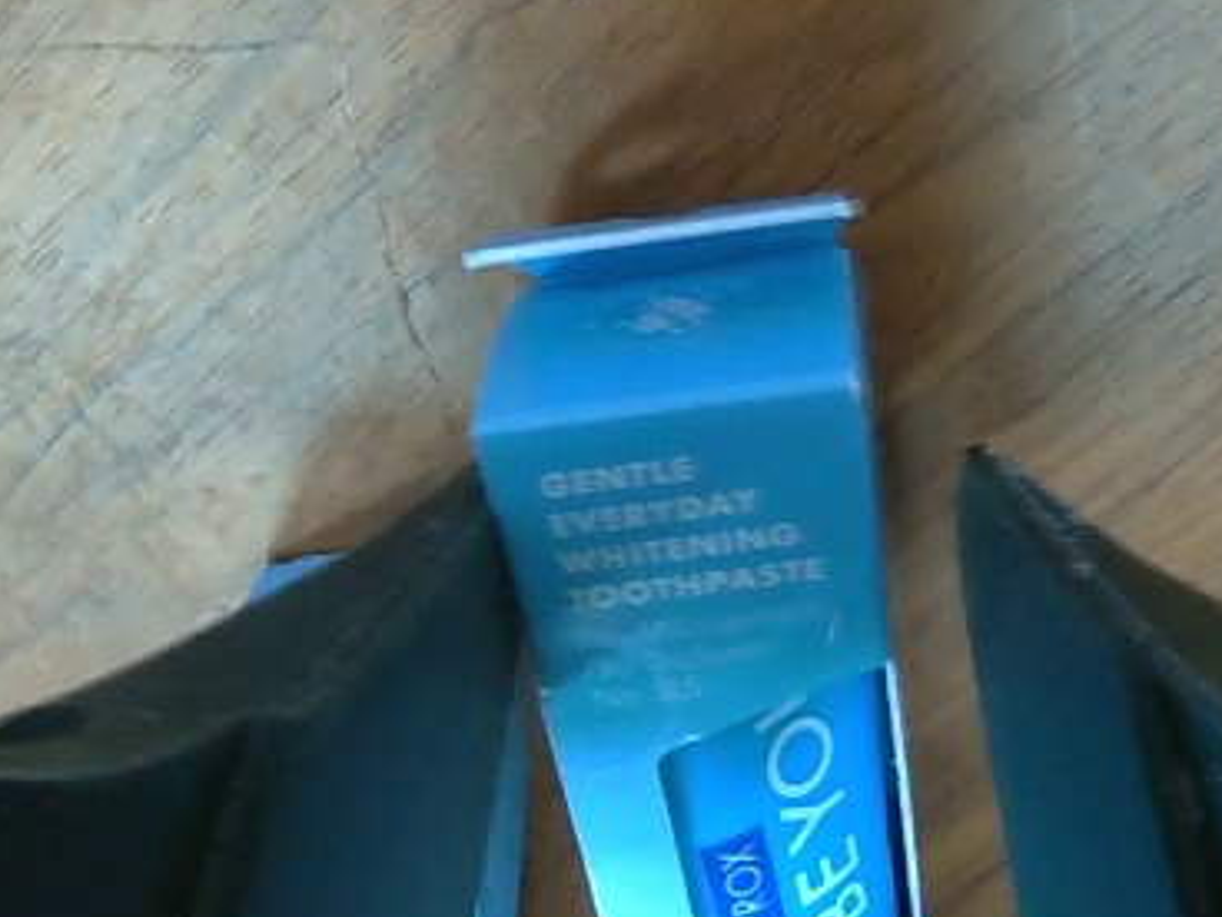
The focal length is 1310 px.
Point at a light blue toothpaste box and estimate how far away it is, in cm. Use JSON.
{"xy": [672, 410], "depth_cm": 11.6}
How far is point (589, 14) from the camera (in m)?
0.137
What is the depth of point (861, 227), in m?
0.147
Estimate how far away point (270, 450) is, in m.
0.160
